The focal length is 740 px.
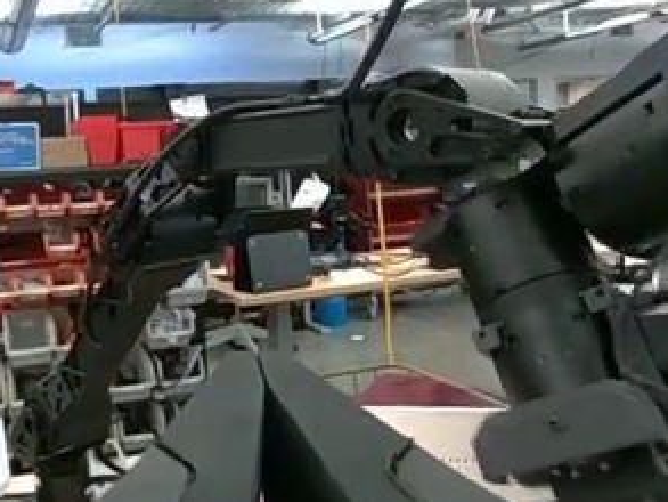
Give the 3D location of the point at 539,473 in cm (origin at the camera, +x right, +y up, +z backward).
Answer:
(6.8, -7.7, -27.2)

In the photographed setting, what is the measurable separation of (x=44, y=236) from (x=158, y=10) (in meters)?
3.260

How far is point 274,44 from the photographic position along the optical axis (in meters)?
5.508

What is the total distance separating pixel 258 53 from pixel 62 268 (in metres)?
3.571

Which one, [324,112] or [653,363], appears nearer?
[653,363]

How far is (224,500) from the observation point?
2.45 inches

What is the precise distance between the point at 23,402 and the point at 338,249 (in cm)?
226.1

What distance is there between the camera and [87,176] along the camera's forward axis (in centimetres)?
220.4

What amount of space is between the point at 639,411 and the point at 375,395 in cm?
45.0

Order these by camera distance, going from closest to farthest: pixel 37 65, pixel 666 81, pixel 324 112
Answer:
pixel 666 81 → pixel 324 112 → pixel 37 65

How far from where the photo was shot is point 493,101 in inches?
14.62

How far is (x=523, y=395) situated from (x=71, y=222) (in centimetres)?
211.7

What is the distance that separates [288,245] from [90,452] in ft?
5.663

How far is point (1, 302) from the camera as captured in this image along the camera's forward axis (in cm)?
214.3

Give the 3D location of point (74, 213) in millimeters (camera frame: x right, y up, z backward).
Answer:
(-817, 119, -2218)

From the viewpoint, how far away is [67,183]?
2.204 m

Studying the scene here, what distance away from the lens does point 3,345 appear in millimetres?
2113

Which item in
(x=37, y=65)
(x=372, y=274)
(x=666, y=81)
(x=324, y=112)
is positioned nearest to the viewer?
(x=666, y=81)

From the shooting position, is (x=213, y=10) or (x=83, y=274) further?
(x=213, y=10)

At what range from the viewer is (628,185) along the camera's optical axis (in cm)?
31.9

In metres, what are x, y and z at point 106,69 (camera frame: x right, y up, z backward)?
(-1.615, 1.293, -5.036)

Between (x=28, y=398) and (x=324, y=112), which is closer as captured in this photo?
(x=324, y=112)

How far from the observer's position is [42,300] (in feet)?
7.214
